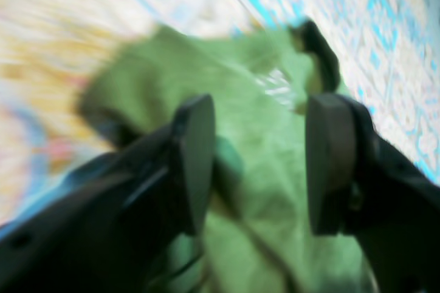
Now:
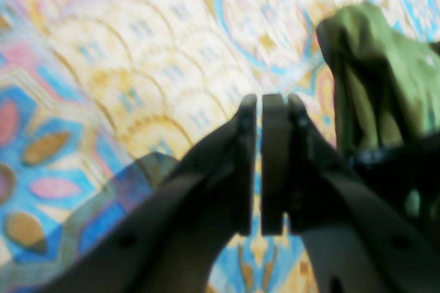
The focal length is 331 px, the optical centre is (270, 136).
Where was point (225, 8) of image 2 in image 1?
out of view
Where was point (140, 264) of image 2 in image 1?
on the gripper
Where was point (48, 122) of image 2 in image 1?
out of view
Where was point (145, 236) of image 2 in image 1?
on the gripper
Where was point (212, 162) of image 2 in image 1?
on the gripper
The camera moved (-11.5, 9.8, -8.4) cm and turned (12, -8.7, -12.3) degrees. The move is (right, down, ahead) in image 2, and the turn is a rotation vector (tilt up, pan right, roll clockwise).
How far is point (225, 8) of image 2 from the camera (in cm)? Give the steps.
Same point in image 1: out of view, so can't triangulate
Depth by eye ≈ 20.7 cm
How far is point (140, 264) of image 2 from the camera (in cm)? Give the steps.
Same point in image 1: it moves with the camera, so can't triangulate
Depth by eye ≈ 5.7 cm
